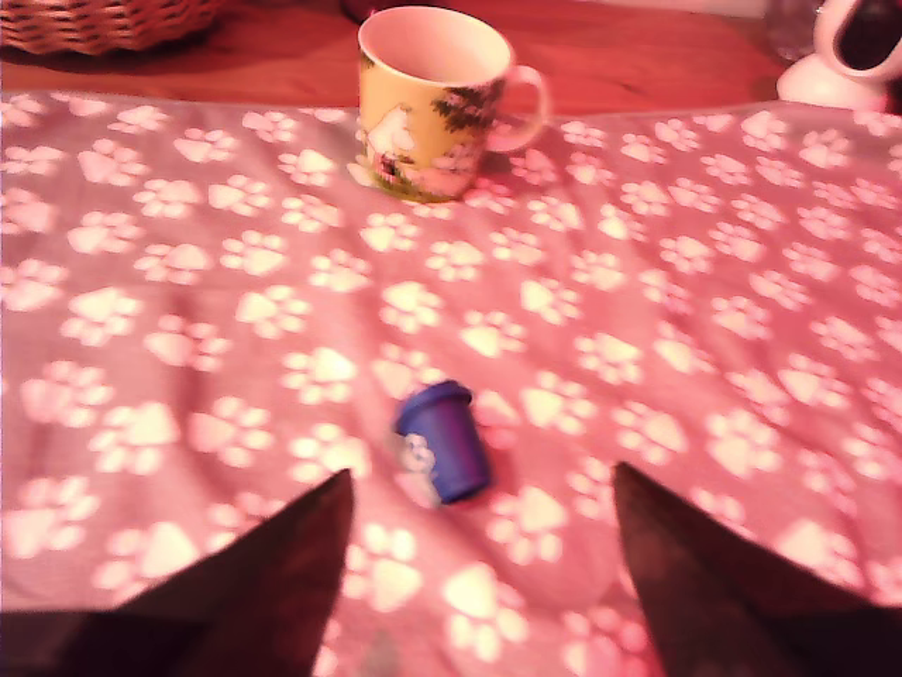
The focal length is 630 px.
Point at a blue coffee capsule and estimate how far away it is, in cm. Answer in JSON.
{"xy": [444, 440], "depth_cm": 25.0}
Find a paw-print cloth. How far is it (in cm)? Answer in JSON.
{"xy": [703, 353], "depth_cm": 33.2}
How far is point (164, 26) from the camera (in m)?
0.411
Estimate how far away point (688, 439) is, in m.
0.298
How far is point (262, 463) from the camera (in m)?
0.261
